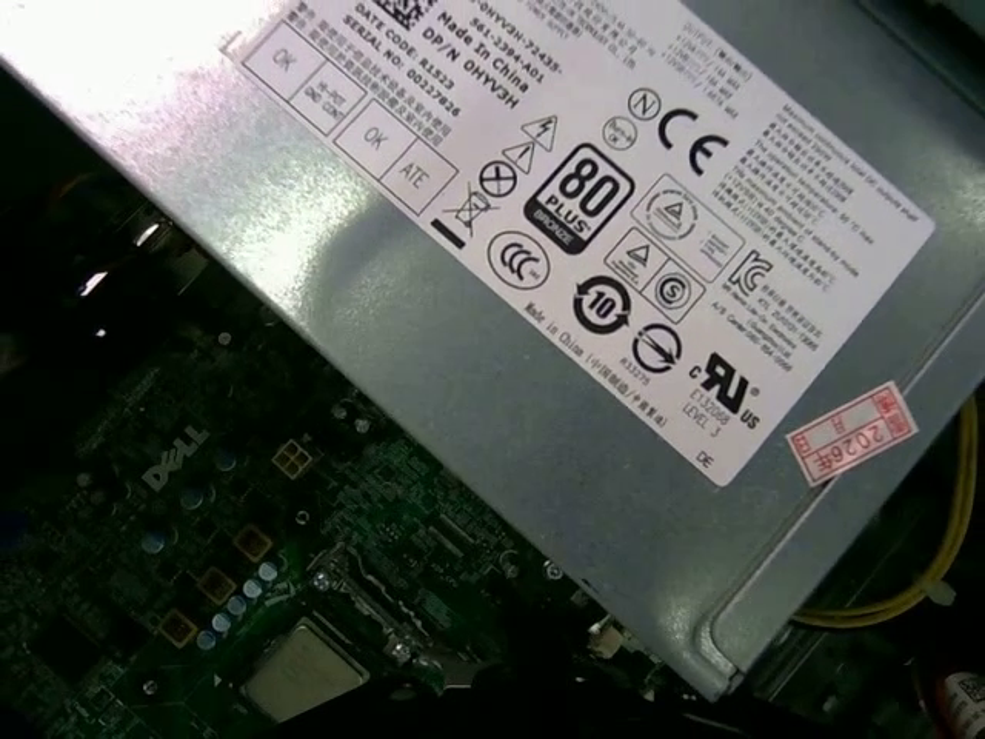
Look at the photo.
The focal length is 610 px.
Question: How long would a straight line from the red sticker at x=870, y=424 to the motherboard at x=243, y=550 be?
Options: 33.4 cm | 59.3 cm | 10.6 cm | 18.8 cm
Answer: 18.8 cm

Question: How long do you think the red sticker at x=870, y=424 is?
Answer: 1.5 cm

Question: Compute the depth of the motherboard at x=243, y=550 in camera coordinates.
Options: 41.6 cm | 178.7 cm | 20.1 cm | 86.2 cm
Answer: 20.1 cm

